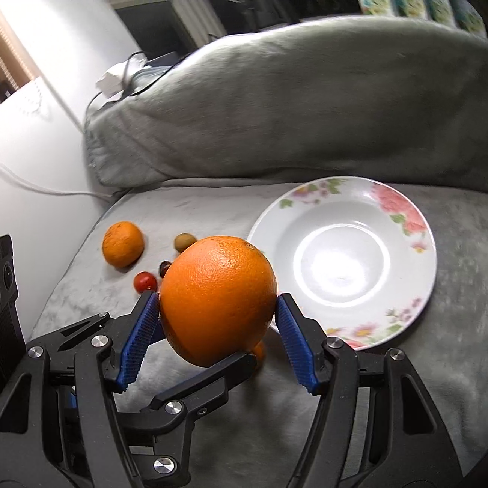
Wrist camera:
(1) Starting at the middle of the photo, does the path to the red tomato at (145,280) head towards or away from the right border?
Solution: away from
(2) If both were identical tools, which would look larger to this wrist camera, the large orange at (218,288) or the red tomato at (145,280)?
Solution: the large orange
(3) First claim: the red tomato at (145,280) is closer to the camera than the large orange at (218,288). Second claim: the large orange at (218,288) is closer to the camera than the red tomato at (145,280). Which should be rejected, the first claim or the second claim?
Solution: the first claim
